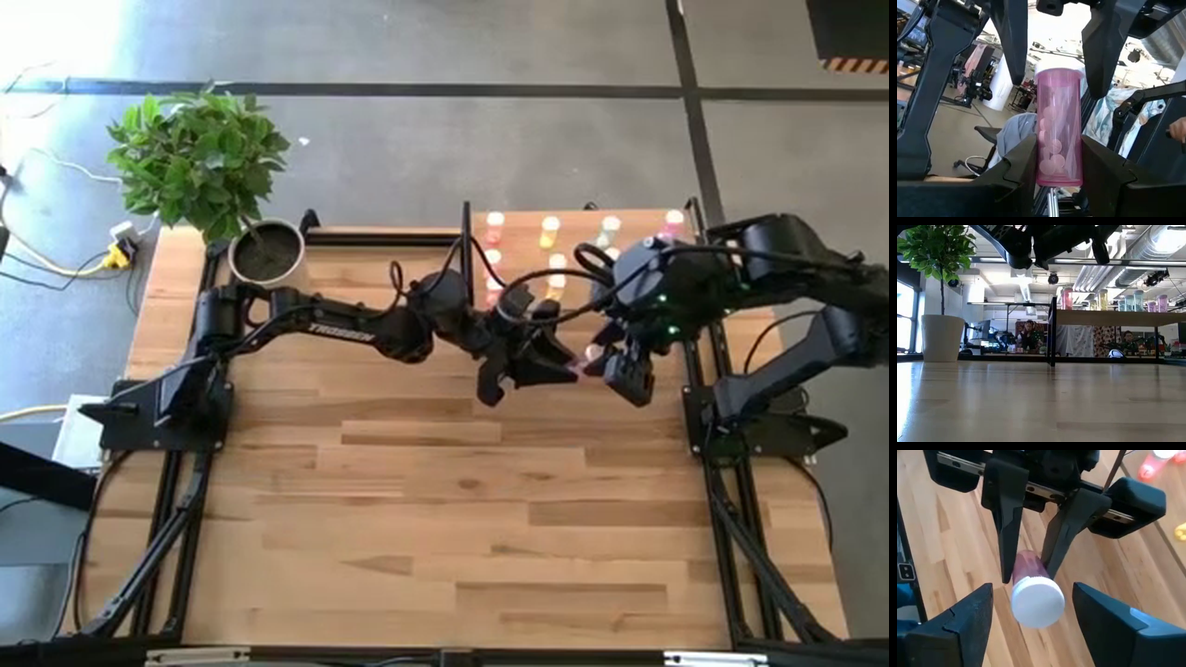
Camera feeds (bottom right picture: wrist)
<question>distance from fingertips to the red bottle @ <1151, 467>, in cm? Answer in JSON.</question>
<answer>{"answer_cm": 26.8}</answer>
